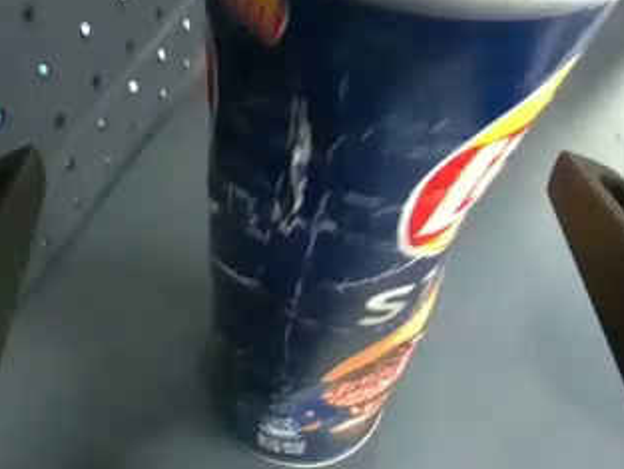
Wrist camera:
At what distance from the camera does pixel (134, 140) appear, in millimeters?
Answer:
302 millimeters
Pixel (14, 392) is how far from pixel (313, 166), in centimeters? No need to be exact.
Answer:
19 centimeters
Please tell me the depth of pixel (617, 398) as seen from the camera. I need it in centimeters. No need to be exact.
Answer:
26 centimeters
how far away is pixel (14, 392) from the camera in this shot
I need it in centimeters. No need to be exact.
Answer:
24 centimeters
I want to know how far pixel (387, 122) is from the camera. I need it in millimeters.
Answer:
89 millimeters
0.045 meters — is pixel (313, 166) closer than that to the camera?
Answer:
no
